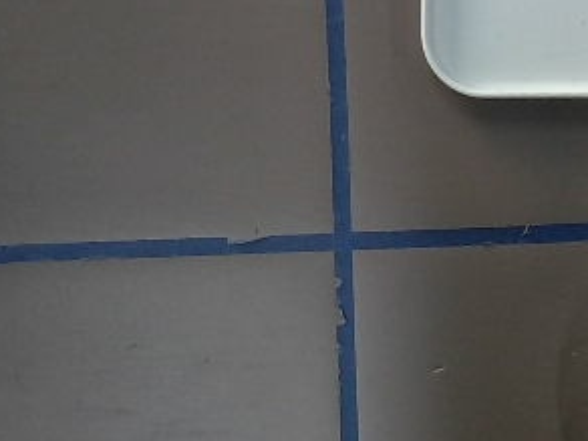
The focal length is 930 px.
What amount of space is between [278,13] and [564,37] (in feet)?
0.510

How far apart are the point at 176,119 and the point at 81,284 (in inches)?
4.19

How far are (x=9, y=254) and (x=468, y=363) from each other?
26.3 cm

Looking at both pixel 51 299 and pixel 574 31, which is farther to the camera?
pixel 51 299

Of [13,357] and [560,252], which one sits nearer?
[560,252]

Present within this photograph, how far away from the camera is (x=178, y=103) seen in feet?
1.722

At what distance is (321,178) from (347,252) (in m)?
0.044

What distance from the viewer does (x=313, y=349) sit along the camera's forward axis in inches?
20.42

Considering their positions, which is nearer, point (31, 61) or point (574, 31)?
point (574, 31)

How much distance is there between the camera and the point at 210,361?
0.525 metres

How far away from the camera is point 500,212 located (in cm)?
50.7

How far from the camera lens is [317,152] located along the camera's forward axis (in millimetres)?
517

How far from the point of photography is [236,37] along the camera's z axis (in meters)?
0.521

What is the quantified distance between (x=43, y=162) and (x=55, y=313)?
84 millimetres

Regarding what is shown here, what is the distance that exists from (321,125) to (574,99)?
0.456 ft

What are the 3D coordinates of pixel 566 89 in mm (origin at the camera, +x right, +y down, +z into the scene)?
(147, -70, 497)

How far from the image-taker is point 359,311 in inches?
20.31

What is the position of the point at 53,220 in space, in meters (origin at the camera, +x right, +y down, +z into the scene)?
(-0.133, 0.000, 0.533)

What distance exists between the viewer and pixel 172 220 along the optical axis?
0.526m

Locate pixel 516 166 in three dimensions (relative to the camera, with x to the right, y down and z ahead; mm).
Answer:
(122, -30, 506)

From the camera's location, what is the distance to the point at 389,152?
0.513 meters
